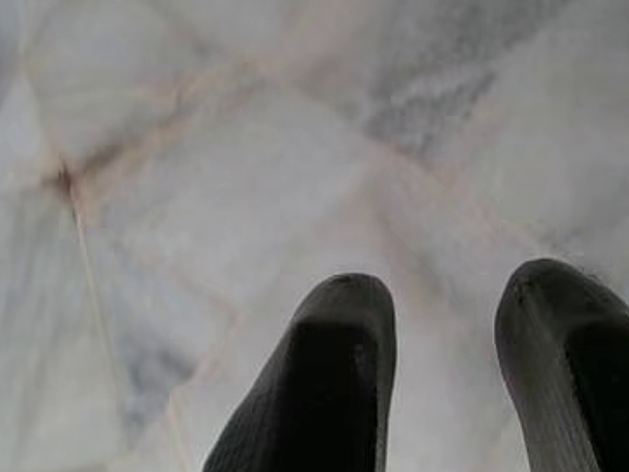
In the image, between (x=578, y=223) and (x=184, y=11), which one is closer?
(x=578, y=223)

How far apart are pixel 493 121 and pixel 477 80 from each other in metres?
0.045

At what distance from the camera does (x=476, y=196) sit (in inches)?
26.53

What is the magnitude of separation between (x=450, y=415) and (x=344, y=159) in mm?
274

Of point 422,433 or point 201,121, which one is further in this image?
point 201,121

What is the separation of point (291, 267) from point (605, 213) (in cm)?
31.4

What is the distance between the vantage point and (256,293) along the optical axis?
28.99 inches

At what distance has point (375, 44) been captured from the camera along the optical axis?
0.719 m

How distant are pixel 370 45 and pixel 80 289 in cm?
41.5

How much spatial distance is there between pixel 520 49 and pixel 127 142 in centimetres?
43.9

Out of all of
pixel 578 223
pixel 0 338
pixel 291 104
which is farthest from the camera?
pixel 0 338

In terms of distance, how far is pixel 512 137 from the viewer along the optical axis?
2.190 ft

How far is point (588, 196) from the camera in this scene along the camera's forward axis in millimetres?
641

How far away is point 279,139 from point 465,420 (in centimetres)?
34.2

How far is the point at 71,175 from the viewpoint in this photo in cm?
83.3

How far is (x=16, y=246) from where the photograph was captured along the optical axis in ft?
2.783

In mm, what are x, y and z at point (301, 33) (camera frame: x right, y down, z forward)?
(-13, -214, 750)

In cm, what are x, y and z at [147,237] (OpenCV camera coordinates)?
(-18.0, 0.2, 78.7)

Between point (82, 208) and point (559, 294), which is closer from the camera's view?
point (559, 294)

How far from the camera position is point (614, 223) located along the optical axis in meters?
0.632

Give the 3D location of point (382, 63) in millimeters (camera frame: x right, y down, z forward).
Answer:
(69, -176, 714)

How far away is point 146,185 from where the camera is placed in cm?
79.6

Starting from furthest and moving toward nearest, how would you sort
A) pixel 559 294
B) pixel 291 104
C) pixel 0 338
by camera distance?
pixel 0 338, pixel 291 104, pixel 559 294
